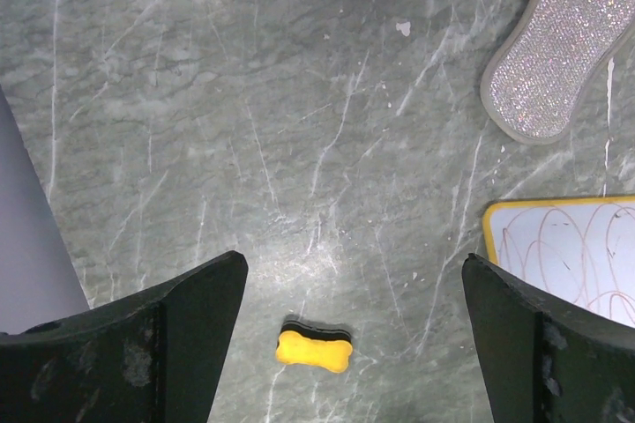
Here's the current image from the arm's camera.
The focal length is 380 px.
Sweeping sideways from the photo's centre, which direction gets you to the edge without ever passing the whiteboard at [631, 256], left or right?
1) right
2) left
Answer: 2
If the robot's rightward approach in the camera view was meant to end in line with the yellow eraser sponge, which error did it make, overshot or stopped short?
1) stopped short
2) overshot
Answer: 2
